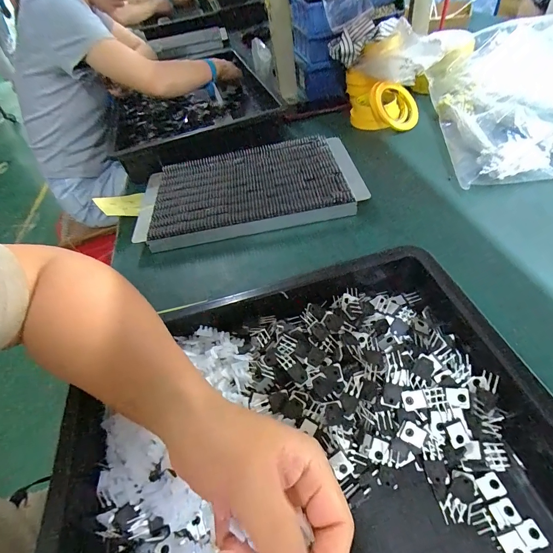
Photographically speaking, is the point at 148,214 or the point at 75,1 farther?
the point at 75,1

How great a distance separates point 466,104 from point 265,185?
452 mm

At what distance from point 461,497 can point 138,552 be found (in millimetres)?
253

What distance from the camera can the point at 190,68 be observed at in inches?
31.09

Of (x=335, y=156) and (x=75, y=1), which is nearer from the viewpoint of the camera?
(x=335, y=156)

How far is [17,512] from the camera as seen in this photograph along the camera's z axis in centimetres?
38.3

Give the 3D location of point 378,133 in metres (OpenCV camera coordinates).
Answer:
(0.214, -0.300, 0.688)

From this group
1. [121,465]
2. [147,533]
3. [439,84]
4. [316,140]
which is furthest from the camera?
[439,84]

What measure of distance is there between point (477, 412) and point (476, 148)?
0.493 metres

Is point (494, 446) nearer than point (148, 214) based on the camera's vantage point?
Yes

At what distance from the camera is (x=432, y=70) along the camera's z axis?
2.472 feet

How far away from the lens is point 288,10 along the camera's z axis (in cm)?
87.0

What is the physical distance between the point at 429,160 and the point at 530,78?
319 mm

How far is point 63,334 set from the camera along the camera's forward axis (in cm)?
25.7

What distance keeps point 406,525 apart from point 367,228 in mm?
364

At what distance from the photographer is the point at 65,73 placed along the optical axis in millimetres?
802

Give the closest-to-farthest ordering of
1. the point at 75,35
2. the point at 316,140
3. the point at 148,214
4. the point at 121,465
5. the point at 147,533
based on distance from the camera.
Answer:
the point at 147,533, the point at 121,465, the point at 148,214, the point at 316,140, the point at 75,35

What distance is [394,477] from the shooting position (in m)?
0.271

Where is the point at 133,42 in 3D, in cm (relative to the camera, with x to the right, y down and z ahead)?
(-44.7, -72.9, 102.2)

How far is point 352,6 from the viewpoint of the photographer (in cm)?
74.5

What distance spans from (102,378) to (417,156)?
1.956ft

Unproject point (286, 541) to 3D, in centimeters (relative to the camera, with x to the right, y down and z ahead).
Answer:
(0.5, 12.6, 15.6)

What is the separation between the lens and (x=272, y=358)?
316 millimetres
